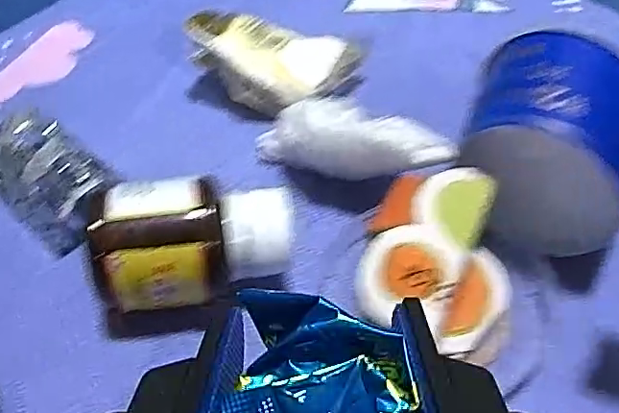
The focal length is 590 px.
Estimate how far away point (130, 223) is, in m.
0.18
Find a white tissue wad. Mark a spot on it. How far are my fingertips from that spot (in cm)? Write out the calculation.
Where the fingertips would meet: at (315, 335), depth ≈ 13.1 cm
White tissue wad: at (321, 133), depth ≈ 23.5 cm
Forward = object depth - fingertip depth = 23.5 - 13.1 = 10.4 cm
Right of the fingertips ≈ 0.2 cm
Down from the fingertips ≈ -5.4 cm
Distance = sqrt(forward^2 + right^2 + down^2) = sqrt(10.4^2 + 0.2^2 + (-5.4)^2) = 11.7 cm
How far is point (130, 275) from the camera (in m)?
0.18
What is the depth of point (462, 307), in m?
0.20
